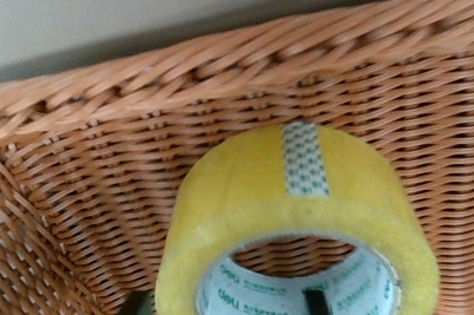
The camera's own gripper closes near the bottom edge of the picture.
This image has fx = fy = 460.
The gripper, to aim squarely at the tape, must move in the image up.
Along the gripper's own axes, the whole basket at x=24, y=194 is offset from the fingertips by 9.9 cm to the left, 3.2 cm up and 5.4 cm forward.
The along-axis distance from the fingertips to the tape works out to 1.2 cm.
The sideways correction needed to align the end effector with the tape is 2.7 cm to the right.
